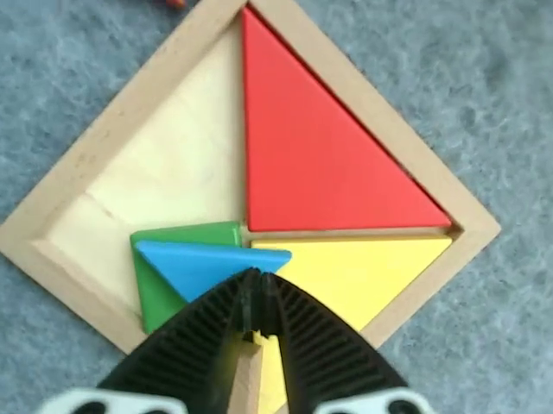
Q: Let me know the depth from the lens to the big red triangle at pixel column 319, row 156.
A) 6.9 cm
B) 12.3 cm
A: B
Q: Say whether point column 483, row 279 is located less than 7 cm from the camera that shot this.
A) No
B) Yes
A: A
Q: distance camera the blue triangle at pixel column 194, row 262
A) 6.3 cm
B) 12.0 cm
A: B
